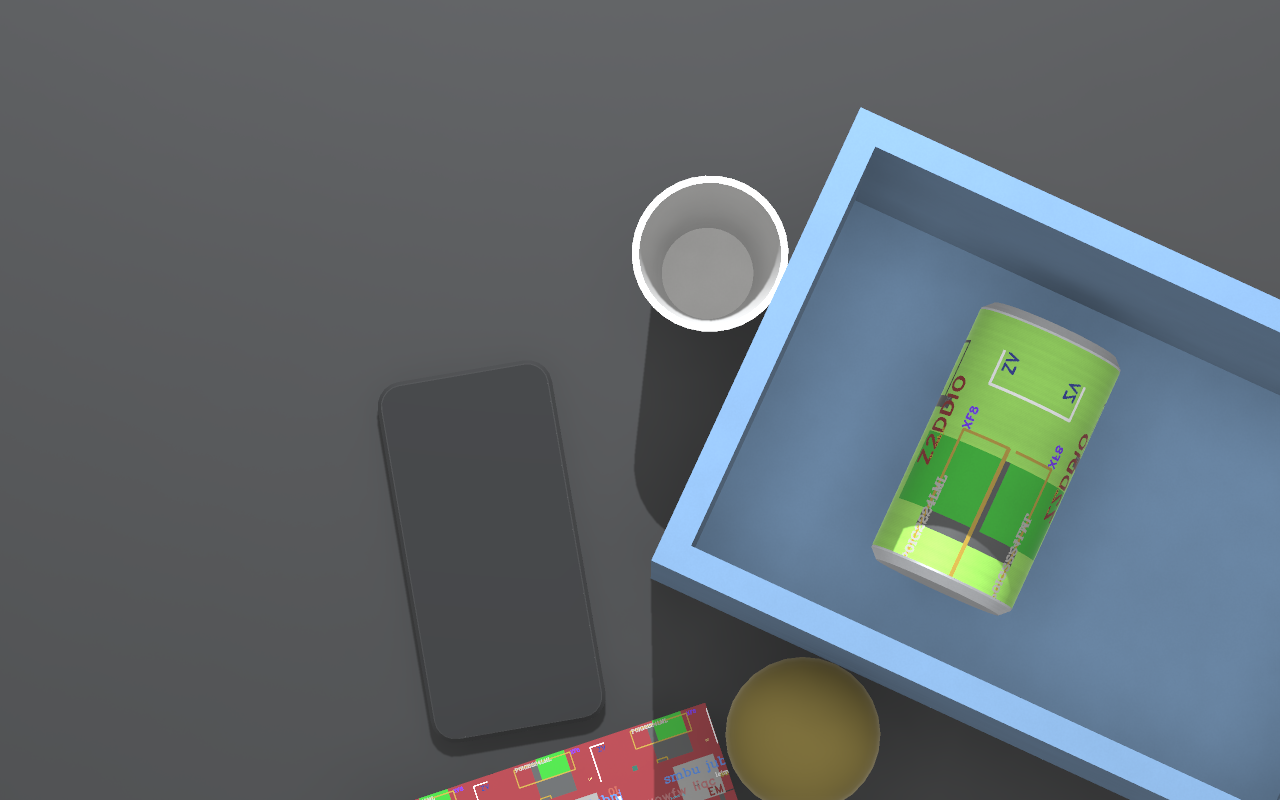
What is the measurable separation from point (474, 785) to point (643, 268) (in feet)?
0.782

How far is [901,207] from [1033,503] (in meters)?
0.139

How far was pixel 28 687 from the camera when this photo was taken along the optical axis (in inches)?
97.32

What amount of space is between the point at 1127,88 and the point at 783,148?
15.4 centimetres

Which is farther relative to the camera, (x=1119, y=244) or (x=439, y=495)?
(x=439, y=495)

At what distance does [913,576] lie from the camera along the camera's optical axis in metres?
2.440

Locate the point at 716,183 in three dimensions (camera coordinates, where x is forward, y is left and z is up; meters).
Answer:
(2.385, -0.032, 0.091)

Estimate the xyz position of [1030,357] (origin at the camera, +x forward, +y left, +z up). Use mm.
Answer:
(2412, -166, 18)

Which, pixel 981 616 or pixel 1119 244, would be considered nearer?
pixel 1119 244

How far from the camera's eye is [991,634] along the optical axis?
247.0 centimetres

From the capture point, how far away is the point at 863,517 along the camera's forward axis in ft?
8.115

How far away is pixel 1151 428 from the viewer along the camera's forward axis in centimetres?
247.6

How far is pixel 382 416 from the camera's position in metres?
2.471

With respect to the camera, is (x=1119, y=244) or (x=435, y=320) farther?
(x=435, y=320)

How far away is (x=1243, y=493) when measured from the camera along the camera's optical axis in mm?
2474

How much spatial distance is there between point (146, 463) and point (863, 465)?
314mm

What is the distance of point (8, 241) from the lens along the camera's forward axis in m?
2.484
